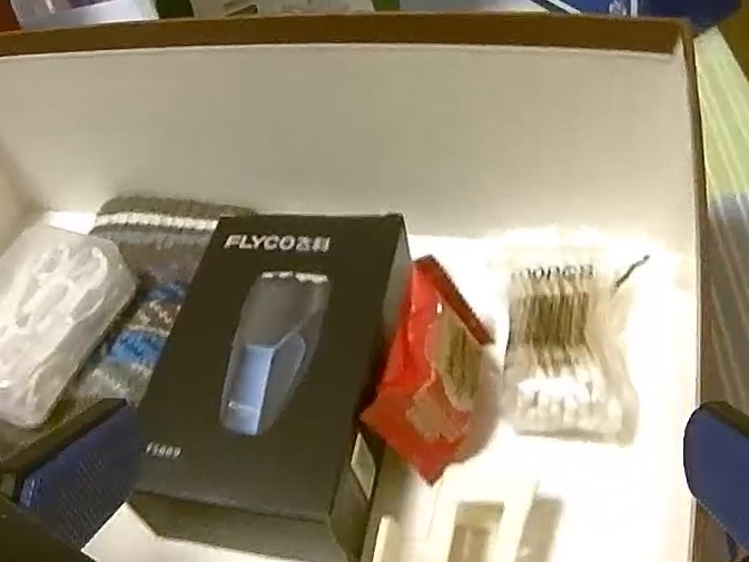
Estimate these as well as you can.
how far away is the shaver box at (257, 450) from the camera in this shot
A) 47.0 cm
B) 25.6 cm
B
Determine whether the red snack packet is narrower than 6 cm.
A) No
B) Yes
B
